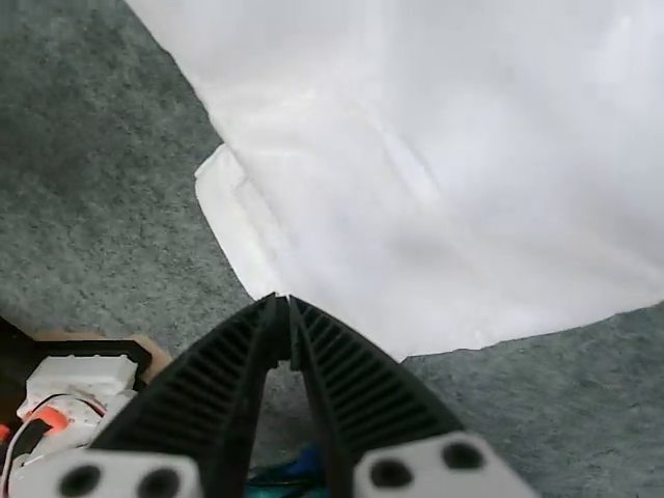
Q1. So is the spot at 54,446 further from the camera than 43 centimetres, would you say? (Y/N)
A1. N

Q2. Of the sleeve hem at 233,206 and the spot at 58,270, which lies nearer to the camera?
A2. the sleeve hem at 233,206

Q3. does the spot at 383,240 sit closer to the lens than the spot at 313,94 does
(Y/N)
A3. N

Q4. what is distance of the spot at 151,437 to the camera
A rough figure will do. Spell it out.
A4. eight centimetres

